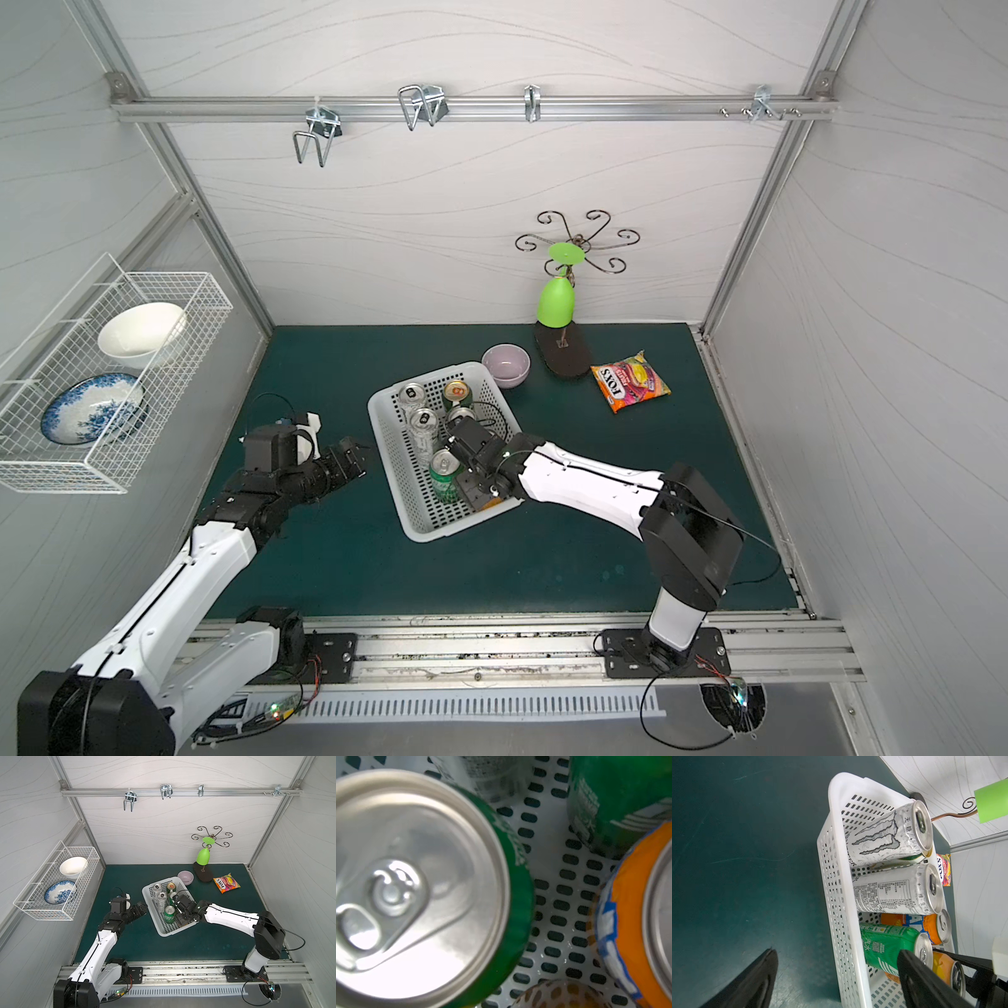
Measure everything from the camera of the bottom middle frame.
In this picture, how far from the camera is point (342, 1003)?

70 millimetres

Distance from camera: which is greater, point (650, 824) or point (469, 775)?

point (469, 775)

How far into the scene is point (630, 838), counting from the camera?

131 millimetres

